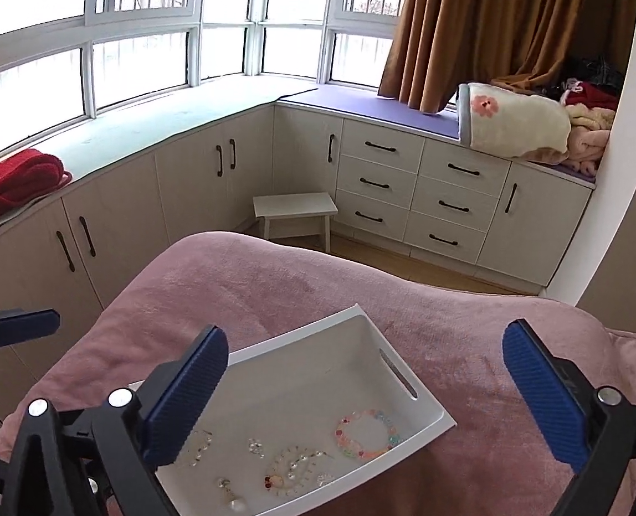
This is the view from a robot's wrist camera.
From where this photo was taken, how far away is point 340,314?
Options: 39.5 centimetres | 86.5 centimetres | 18.0 centimetres
Answer:
39.5 centimetres
Does point 237,307 sit beyond the 100 centimetres mark from the camera?
Options: No | Yes
Answer:
No
How long would a straight line from point 467,285 to point 441,352 be?
Options: 59.5 centimetres | 17.4 centimetres | 109.9 centimetres | 32.2 centimetres
Answer:
109.9 centimetres
Distance of point 467,285 from the lens?
Options: 291.9 centimetres | 142.0 centimetres
Answer:
142.0 centimetres
Need the closer of point 328,148 and point 441,352 to the camera.
Options: point 441,352 | point 328,148
Answer:
point 441,352
Depth estimate for point 130,91, please.
Options: 135.7 centimetres | 511.7 centimetres | 263.5 centimetres
Answer:
135.7 centimetres
What is the true 3D distance from point 328,148 to point 603,34?
Options: 150.8 centimetres | 94.0 centimetres
Answer:
150.8 centimetres
What's the 3D distance point 237,307 to point 340,314?
Options: 18.2 centimetres | 30.6 centimetres
Answer:
18.2 centimetres
